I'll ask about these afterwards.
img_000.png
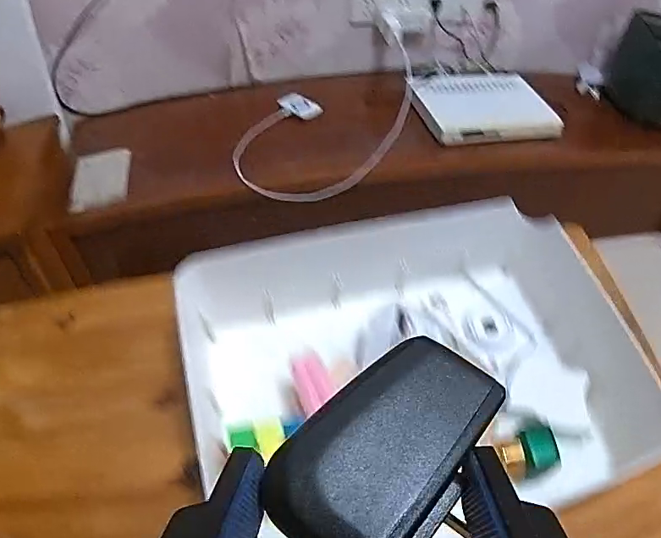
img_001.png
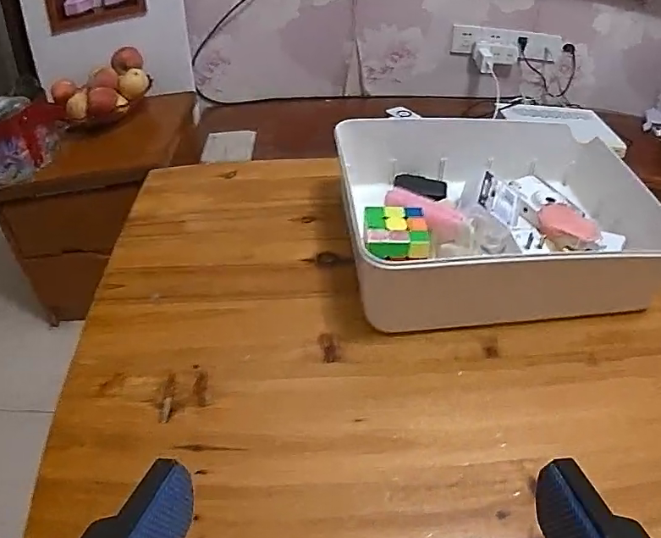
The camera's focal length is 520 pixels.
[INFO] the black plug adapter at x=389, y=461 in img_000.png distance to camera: 10.2 centimeters.
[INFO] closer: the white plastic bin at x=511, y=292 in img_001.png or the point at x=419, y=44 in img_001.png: The white plastic bin at x=511, y=292 in img_001.png.
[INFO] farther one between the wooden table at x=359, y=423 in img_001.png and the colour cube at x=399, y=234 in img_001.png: The colour cube.
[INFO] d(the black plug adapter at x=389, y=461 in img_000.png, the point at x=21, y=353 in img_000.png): 43.4 centimeters.
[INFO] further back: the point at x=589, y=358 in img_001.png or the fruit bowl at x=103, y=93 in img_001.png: The fruit bowl at x=103, y=93 in img_001.png.
